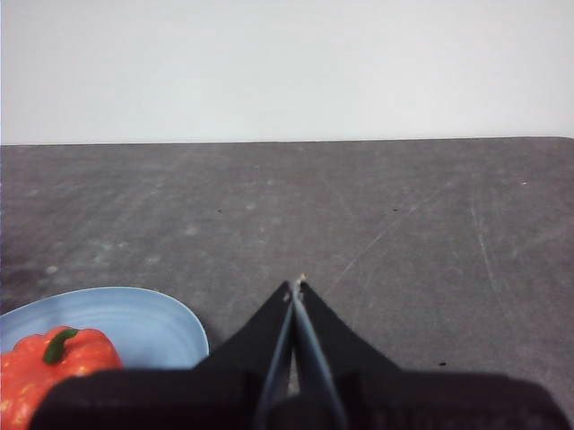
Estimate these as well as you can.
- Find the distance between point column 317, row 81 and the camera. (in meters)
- 0.722 meters.
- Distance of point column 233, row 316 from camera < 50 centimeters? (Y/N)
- Y.
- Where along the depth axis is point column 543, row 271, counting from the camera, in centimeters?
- 38.5 centimeters.
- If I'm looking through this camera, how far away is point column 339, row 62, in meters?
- 0.705 meters.
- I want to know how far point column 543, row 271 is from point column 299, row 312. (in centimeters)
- 36.5 centimeters.
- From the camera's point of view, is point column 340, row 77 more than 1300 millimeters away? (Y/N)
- N.
